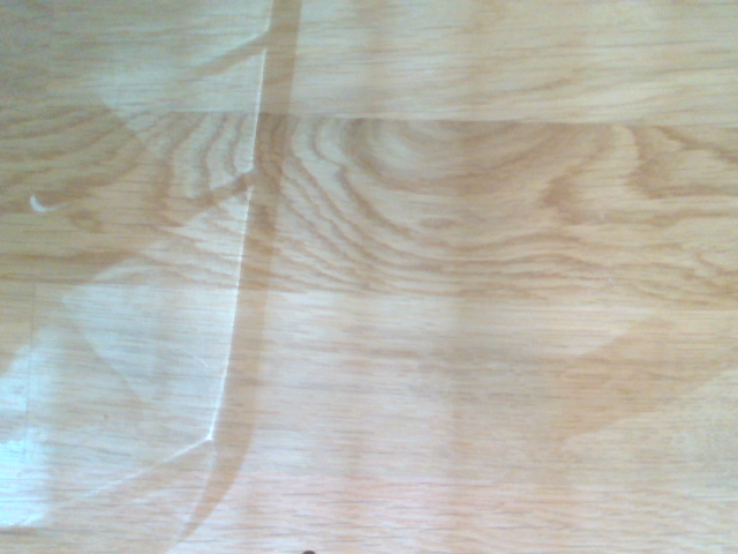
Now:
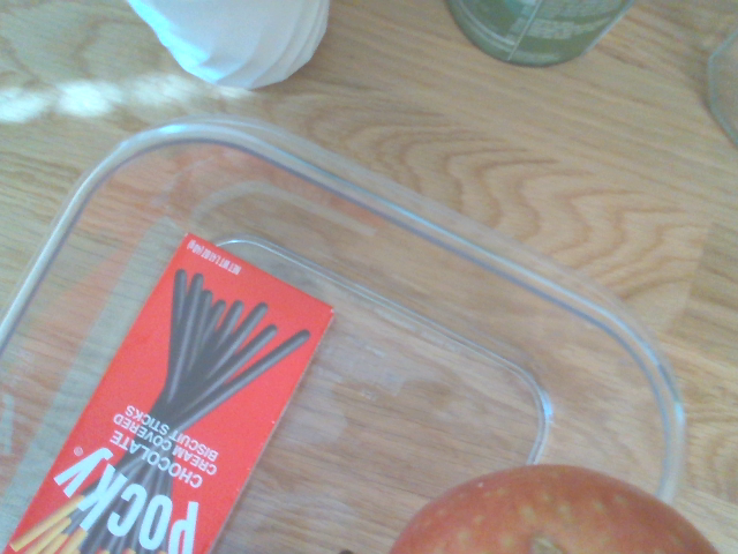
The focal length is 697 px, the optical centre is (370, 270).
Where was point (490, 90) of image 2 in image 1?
out of view
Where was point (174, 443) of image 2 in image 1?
out of view
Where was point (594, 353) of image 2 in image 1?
out of view
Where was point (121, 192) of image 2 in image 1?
out of view
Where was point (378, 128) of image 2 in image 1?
out of view
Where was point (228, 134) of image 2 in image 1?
out of view
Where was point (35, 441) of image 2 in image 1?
out of view
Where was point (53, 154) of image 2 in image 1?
out of view
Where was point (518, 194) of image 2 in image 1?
out of view
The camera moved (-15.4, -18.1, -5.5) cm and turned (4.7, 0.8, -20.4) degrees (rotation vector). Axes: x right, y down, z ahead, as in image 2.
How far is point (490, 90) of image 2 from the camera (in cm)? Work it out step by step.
Same point in image 1: out of view, so can't triangulate
Depth by eye ≈ 28.6 cm
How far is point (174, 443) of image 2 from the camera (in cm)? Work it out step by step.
Same point in image 1: out of view, so can't triangulate
Depth by eye ≈ 23.5 cm
